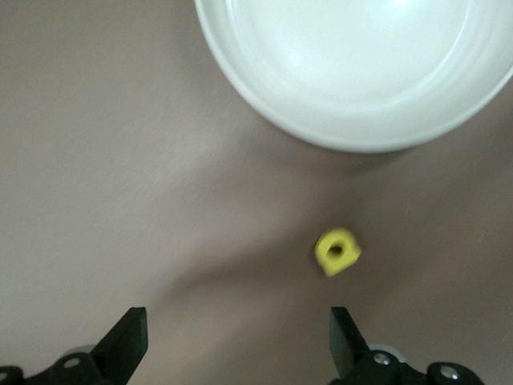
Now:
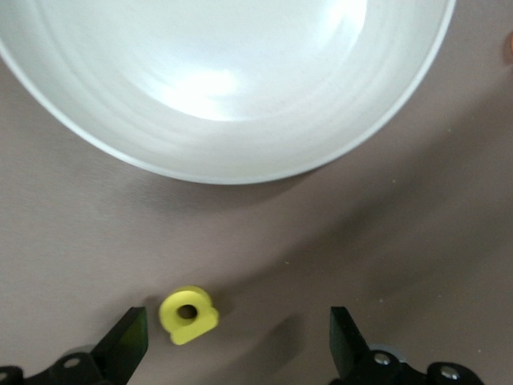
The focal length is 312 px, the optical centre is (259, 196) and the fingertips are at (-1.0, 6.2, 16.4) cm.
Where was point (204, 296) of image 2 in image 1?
[350, 235]
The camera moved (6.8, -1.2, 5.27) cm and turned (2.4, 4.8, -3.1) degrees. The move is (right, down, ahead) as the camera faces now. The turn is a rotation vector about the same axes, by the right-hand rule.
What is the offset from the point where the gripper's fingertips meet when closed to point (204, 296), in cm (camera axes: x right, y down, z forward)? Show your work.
Same point in image 1: (350, 235)
Lens distortion: small
Corrected for the turn = (350, 235) rotated by (-2.4, -4.8, 3.1) degrees = (320, 252)
Parallax in x = 320 - 204 = 116 px
Pixels from centre = 320 - 259 = 61 px
Depth = (focal length * move right - pixels from centre * move ahead) / parallax = (312 * 6.8 - 61 * 5.27) / 116 = (2121.6 - 321.47) / 116 = 1800.13 / 116 = 15.5 cm
Right of the camera = (x - centre x) * depth / focal length = (204 - 259) * 15.5 / 312 = -2.7 cm
Down from the camera = (y - centre y) * depth / focal length = (296 - 196) * 15.5 / 312 = 5.0 cm
Offset = (right, down, depth) - fingertips = (-2.7, 5.0, 15.5) - (-1.0, 6.2, 16.4) = (-1.7, -1.2, -0.9) cm
Between the fingers? maybe
